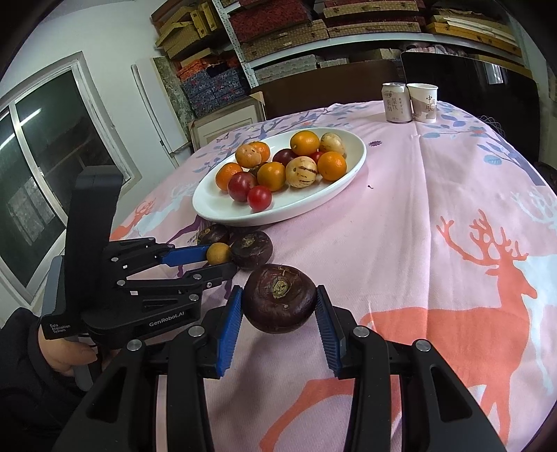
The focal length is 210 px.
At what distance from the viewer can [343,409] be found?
0.088 m

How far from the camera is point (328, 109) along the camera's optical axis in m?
0.557

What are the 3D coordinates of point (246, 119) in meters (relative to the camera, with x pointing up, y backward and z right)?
(0.759, -1.223, -0.215)

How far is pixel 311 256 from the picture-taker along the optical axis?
19.1cm

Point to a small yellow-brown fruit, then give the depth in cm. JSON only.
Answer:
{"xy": [218, 252], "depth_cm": 20.6}

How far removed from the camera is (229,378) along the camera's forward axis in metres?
0.125

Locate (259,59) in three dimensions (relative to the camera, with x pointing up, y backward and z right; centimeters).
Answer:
(108.8, -97.6, -12.3)

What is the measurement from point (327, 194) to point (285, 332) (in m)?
0.138

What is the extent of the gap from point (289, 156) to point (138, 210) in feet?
1.336

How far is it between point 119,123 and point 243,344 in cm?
155.4

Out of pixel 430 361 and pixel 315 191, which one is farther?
pixel 315 191

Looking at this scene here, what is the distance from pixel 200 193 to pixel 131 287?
22.0cm

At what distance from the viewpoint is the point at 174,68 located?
1168 mm

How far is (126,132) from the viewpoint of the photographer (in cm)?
102.8

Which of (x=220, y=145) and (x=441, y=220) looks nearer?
(x=441, y=220)

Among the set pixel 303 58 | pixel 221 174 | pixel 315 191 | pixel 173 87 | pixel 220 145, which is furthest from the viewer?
pixel 173 87

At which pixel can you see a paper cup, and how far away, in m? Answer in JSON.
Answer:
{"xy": [424, 103], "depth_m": 0.303}

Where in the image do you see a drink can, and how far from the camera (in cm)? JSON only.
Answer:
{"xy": [395, 103], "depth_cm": 34.1}

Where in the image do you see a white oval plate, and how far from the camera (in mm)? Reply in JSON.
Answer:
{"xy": [313, 205], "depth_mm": 211}

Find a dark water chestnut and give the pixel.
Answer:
(280, 298)

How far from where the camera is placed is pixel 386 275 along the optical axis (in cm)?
14.8

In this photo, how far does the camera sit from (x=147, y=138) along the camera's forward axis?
1183mm
